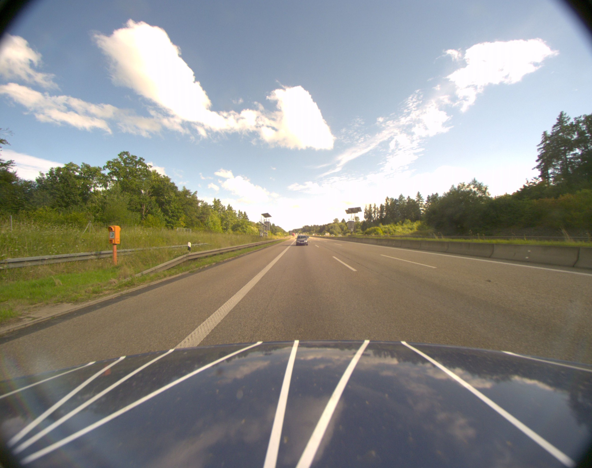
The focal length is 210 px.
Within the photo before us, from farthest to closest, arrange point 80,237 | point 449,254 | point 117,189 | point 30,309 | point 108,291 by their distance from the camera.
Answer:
point 117,189
point 449,254
point 80,237
point 108,291
point 30,309

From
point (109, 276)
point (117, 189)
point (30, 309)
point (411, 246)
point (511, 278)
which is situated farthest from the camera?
point (117, 189)

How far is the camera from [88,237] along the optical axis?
1268 cm

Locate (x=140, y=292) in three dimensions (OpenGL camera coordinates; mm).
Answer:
(-4936, -1767, -6533)

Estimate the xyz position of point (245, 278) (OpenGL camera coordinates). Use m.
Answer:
(-2.05, -1.69, -8.27)

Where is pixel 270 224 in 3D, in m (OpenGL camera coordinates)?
(-6.20, 2.71, -49.13)

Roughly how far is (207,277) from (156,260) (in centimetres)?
415

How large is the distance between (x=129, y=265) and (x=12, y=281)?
2.91 meters

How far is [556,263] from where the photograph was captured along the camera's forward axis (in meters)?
8.62

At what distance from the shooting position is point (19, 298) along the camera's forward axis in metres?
5.23

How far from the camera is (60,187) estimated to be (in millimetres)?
32235

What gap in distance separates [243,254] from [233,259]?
109 inches

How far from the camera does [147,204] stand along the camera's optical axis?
53.2m

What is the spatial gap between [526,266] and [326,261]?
9180 mm

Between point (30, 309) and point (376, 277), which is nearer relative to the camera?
point (30, 309)

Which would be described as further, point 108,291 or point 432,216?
point 432,216

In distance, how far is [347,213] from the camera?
49158 mm

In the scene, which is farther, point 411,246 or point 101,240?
point 411,246

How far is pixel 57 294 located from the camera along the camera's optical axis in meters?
5.57

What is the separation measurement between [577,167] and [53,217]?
10661 centimetres

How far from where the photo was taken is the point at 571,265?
8134mm

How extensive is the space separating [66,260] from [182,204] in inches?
2853

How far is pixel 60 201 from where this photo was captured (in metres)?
32.7
